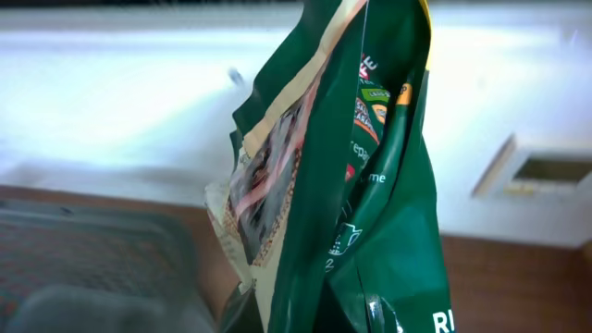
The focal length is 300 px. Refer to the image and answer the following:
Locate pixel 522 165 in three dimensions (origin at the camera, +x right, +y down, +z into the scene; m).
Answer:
(0.295, -0.001, 0.383)

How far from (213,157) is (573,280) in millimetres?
639

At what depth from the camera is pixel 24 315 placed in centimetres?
48.5

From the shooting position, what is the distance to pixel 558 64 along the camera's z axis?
292 millimetres

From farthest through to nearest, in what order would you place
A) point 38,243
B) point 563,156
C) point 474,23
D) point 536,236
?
point 536,236 > point 38,243 > point 563,156 > point 474,23

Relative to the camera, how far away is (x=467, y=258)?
0.534 m

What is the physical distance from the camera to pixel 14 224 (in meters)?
0.356

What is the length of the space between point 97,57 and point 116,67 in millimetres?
24

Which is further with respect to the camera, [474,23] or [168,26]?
[168,26]

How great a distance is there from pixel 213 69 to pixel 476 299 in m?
0.539

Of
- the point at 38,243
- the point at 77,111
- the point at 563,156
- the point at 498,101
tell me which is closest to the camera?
the point at 498,101

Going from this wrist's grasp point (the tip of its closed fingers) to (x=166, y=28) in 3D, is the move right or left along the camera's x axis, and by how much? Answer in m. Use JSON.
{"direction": "left", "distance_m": 0.150}

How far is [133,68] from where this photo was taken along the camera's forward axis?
1.276 feet

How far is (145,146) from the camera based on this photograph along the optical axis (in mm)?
516

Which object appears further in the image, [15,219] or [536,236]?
[536,236]

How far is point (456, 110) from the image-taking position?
13.88 inches

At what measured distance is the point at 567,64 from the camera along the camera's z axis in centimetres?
29.1

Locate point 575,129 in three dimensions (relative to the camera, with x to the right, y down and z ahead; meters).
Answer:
(0.324, -0.042, 0.342)

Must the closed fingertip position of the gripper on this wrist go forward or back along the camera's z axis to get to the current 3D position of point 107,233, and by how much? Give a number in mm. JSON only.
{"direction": "forward", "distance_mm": 236}

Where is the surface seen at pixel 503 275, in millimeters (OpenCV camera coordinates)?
(362, 188, 511)

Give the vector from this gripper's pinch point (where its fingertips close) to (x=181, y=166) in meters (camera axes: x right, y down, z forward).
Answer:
(-0.203, -0.035, 0.451)

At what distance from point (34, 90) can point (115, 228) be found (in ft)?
1.005

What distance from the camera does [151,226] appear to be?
30.6 centimetres

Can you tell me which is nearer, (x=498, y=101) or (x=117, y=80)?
(x=498, y=101)

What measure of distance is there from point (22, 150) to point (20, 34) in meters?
0.315

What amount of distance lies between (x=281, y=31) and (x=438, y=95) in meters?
0.191

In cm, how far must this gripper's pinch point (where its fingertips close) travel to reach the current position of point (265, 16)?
30.8
